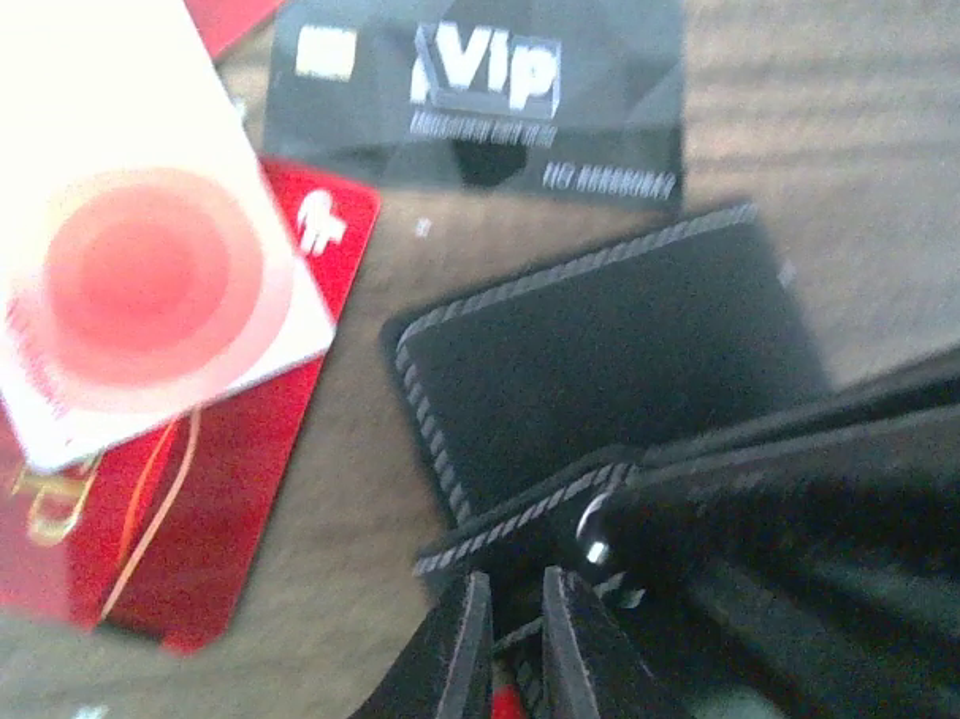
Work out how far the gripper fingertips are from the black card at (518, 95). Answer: Approx. 4 in
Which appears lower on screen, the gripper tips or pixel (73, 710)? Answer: Pixel (73, 710)
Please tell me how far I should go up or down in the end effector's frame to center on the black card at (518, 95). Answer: Up: 3 in
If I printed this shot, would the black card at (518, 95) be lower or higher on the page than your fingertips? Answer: Higher
